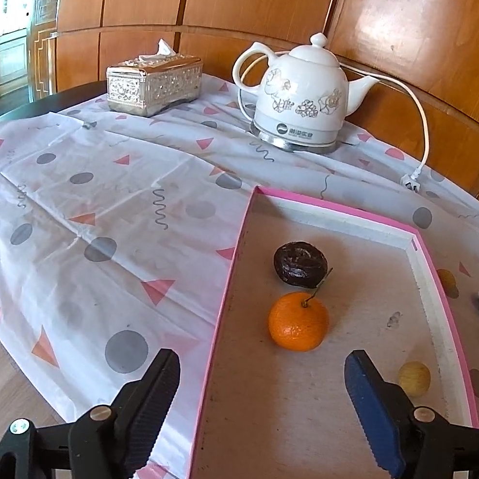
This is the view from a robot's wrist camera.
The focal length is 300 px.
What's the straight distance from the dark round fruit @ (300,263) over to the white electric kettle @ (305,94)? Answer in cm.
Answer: Roughly 29.4 centimeters in a straight line.
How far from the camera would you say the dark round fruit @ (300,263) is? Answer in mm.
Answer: 233 millimeters or so.
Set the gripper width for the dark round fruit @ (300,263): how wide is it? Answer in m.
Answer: About 0.042 meters, judging by the image.
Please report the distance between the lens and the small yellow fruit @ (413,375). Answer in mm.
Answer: It's 184 millimeters away.
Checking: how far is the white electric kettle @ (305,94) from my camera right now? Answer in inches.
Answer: Depth: 14.9 inches.
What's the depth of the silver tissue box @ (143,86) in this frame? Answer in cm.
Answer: Somewhere near 41.2 centimeters.
